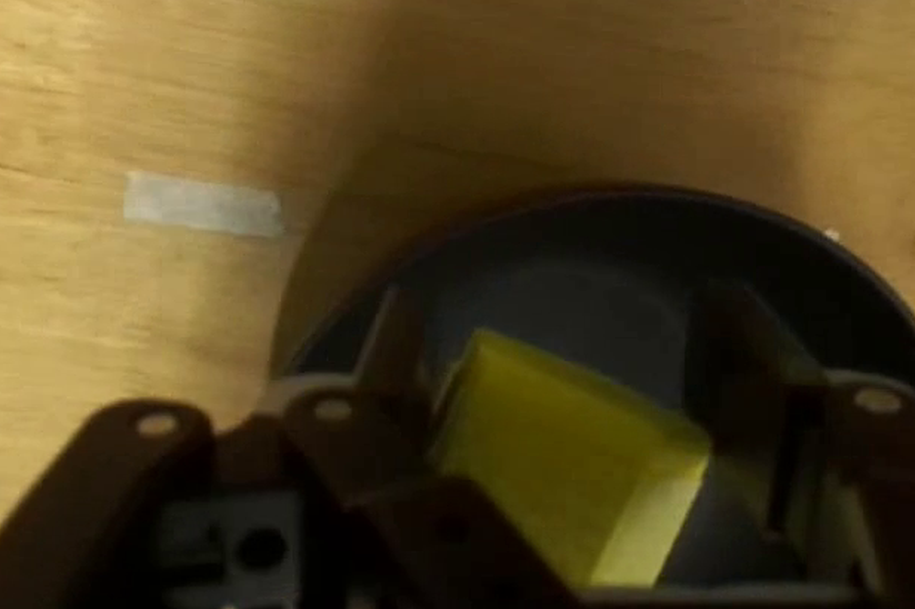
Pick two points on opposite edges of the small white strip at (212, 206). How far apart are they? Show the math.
Physical size ≈ 4.2 cm
Endpoints: (123, 194), (282, 217)
Size in the image = √((282 - 123)² + (217 - 194)²) = 161 px
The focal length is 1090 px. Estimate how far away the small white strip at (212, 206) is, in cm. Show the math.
Distance from the camera = focal length · physical size / size in the image = 1090 · 4.2 / 161 = 28.4 cm
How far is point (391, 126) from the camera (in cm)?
28.5
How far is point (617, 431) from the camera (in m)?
0.153
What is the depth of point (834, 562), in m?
0.111
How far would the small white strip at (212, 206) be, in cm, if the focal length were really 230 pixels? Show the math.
Distance from the camera = focal length · physical size / size in the image = 230 · 4.2 / 161 = 6.0 cm
